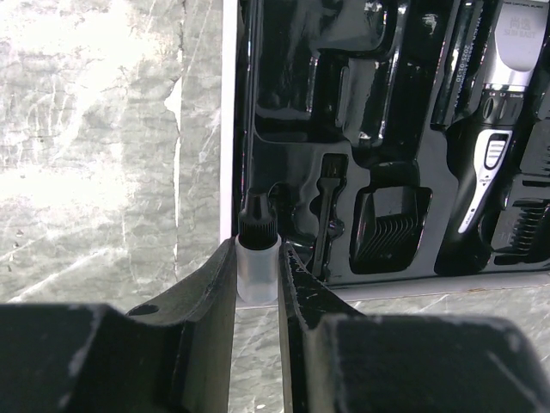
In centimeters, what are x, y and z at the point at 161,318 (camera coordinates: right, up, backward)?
(-2.3, -2.2, -6.8)

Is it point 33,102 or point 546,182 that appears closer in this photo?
point 33,102

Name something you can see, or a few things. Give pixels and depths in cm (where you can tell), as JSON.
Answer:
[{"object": "black-and-silver clipper", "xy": [491, 155], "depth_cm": 21.2}, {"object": "small black brush", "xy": [326, 216], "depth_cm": 20.3}, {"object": "black comb guard", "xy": [392, 229], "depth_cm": 22.0}, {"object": "black moulded insert", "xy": [284, 130]}]

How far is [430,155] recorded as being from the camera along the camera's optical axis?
204 mm

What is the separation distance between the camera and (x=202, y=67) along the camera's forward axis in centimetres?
20.5

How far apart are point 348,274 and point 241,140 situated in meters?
0.114

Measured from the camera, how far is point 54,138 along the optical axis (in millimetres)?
204

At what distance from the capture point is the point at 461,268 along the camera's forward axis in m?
0.247

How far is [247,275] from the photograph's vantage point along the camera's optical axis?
14.0 cm

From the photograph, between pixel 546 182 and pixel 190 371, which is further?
pixel 546 182

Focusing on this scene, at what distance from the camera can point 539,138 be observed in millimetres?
219

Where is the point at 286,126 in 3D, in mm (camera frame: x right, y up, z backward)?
(8, 50, -205)

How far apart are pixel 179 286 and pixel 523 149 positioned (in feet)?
0.785

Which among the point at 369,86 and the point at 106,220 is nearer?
the point at 369,86

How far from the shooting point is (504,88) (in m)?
0.198

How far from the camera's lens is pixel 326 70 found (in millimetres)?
201

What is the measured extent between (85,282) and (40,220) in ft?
0.179

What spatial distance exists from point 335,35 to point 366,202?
10.1cm
